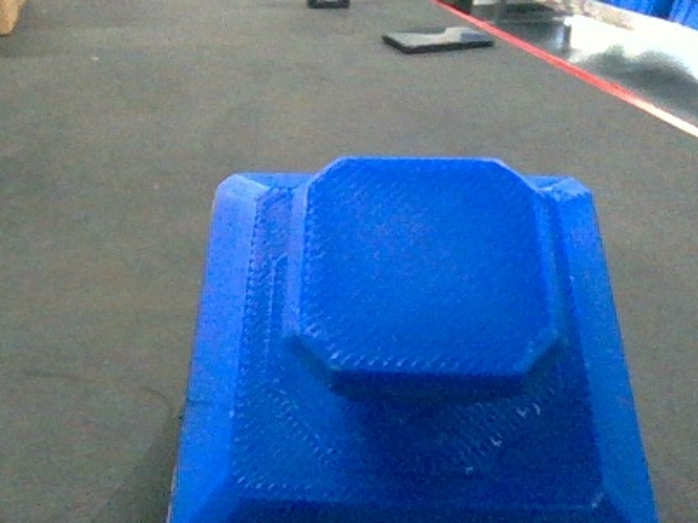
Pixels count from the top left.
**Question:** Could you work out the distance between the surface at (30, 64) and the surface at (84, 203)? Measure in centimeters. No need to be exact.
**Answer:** 42 cm.

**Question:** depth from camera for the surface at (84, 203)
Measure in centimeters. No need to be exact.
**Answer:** 59 cm.

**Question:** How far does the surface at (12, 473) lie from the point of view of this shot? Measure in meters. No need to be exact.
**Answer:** 0.35 m.

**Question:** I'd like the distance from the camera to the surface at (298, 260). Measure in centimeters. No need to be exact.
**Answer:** 6 cm.

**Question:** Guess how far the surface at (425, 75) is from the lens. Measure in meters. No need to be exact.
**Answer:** 0.96 m.

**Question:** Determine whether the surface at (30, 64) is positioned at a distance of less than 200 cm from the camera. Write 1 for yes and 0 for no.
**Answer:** 1

